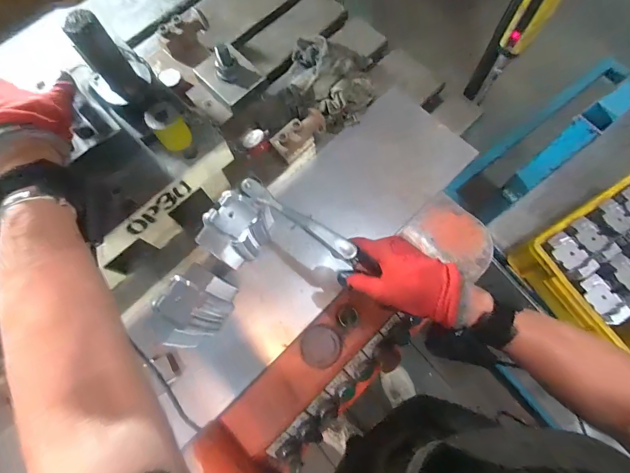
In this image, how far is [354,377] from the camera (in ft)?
1.739

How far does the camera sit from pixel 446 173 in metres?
0.567

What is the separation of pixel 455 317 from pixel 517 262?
0.575 metres

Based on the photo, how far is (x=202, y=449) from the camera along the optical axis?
0.460m

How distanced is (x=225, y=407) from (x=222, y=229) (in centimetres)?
25.9

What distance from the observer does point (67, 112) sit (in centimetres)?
35.3

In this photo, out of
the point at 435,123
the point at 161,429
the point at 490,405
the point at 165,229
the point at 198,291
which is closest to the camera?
the point at 161,429

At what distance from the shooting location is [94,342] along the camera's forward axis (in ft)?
0.838

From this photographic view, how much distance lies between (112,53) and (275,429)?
525 mm

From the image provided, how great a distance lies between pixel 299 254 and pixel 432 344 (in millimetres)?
244

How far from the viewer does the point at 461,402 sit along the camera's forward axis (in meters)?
1.202

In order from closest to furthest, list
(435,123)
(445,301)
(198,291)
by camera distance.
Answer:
(445,301), (198,291), (435,123)

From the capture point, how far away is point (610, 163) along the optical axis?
2.739 ft

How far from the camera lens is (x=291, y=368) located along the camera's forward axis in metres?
0.518

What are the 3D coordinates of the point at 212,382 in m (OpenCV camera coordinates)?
(-0.148, 0.213, 0.508)

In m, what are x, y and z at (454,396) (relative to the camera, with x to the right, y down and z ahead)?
(0.480, 0.550, 1.203)

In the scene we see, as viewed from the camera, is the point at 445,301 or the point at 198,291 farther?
the point at 198,291

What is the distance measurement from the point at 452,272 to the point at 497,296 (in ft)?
1.773

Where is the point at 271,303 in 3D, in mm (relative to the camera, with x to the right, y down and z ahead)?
(-67, 104, 542)

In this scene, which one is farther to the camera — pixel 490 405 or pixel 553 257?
pixel 490 405

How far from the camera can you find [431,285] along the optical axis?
339 mm

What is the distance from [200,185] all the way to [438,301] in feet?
1.162
